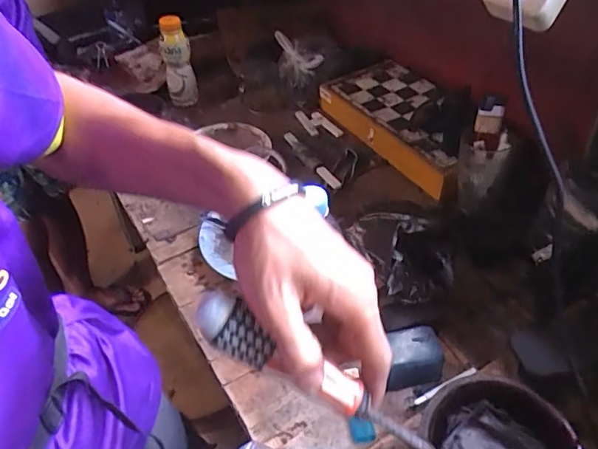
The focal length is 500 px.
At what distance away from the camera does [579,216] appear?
59.7 cm

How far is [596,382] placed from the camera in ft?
1.755

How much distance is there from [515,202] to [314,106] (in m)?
0.448

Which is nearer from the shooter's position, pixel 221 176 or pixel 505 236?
pixel 221 176

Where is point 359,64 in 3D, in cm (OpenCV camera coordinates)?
(12.8, -33.5, 104.7)

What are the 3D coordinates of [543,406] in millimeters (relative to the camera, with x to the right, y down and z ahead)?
(237, 176, 483)

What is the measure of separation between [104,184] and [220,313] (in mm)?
156

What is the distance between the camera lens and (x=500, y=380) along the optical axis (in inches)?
19.96

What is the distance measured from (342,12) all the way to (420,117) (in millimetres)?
396

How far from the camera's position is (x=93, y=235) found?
6.030ft

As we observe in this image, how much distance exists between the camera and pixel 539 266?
2.206 ft

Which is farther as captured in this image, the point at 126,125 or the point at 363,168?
the point at 363,168

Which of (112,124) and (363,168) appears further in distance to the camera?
(363,168)

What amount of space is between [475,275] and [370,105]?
1.297 feet

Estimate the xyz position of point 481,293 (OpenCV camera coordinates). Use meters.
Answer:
(0.251, 0.095, 0.688)

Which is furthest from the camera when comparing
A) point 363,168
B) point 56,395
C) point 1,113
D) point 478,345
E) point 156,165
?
point 363,168

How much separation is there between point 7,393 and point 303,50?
822mm

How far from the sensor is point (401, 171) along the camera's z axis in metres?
0.827

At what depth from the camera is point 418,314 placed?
0.589 meters

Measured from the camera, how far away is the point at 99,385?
475 millimetres

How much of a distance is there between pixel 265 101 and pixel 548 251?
62.7 centimetres

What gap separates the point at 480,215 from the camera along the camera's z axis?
74.2 centimetres

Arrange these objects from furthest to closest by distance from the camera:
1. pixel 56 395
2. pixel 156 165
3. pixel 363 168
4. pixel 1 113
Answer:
pixel 363 168 → pixel 56 395 → pixel 156 165 → pixel 1 113
